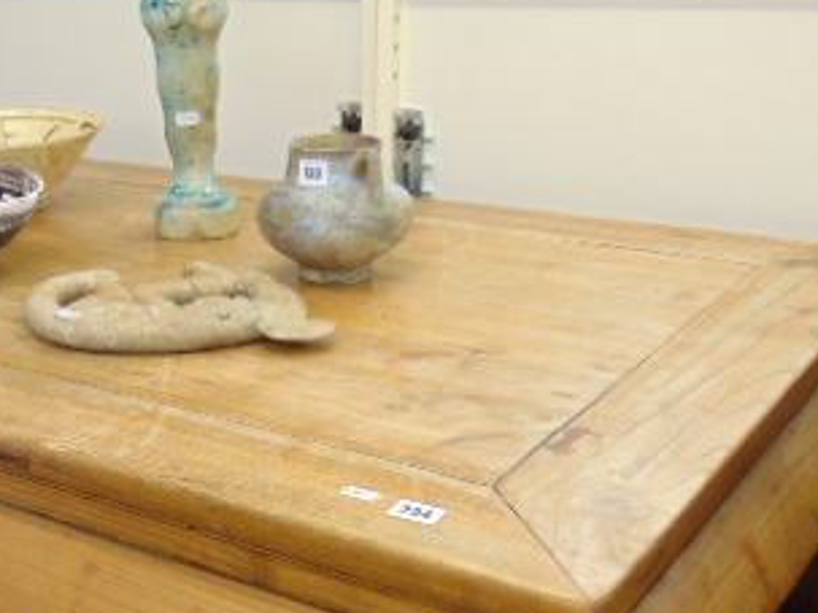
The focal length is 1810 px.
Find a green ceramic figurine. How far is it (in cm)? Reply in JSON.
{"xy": [187, 71], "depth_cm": 206.3}
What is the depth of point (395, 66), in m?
2.268
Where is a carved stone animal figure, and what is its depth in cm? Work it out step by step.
Pixel: (168, 311)
Edges: (25, 311), (333, 325)
Apparent size = sqrt((333 - 25)^2 + (325 - 311)^2) = 308 px
True size: about 30.4 cm
Distance from the camera = focal length * true size / apparent size = 1810 * 30.4 / 308 = 178.6 cm
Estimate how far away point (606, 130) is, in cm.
212.8
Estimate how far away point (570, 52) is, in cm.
211.7
